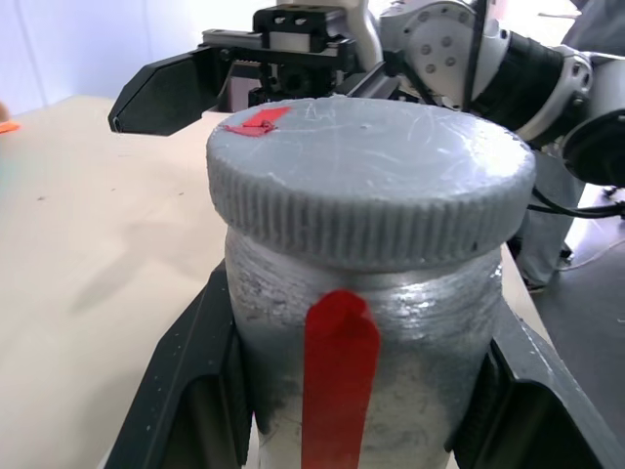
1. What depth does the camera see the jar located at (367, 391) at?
0.057 m.
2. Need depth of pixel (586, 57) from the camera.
0.245 m.
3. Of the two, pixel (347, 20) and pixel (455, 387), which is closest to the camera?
Pixel (455, 387).
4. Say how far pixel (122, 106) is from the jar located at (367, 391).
0.119 m.
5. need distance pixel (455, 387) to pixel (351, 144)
0.042 m.
